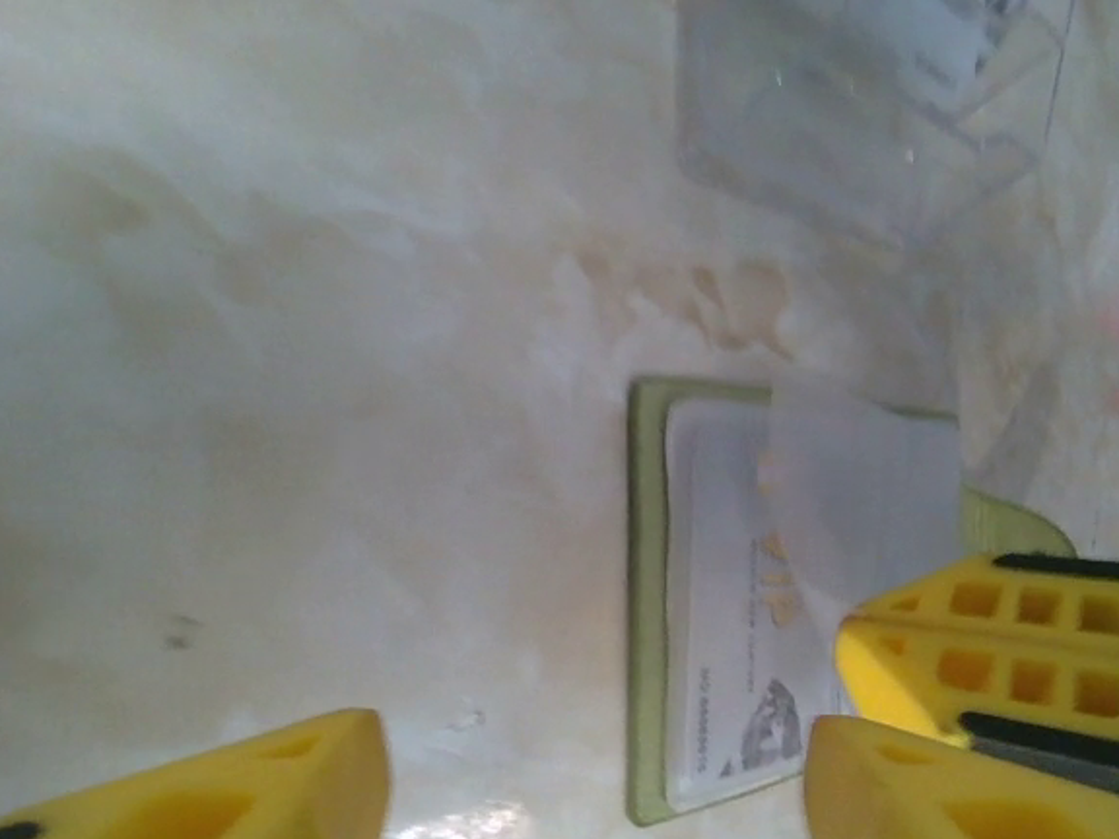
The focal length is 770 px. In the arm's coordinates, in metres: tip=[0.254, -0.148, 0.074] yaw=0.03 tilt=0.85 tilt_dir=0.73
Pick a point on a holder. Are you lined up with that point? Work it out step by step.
Holder: pixel (649, 583)
Going straight down, the gripper lands at: (375, 670)
Gap right in the picture ≈ 0.069 m
Gap up in the picture ≈ 0.013 m
Picture right, in the arm's axes = (cos(yaw), sin(yaw)) = (cos(0.03), sin(0.03)) = (1.000, 0.030)
Picture up, in the arm's axes = (-sin(yaw), cos(yaw)) = (-0.030, 1.000)
Move = gap right * picture right + gap up * picture up = 0.069 * (1.000, 0.030) + 0.013 * (-0.030, 1.000) = (0.069, 0.015) m
Goal = tip + move = (0.254, -0.148) + (0.069, 0.015) = (0.323, -0.133) m
Length of the move = sqrt(0.069^2 + 0.015^2) = 0.071 m
Lined up (within 0.02 m)? 0.071 >= 0.02, so no
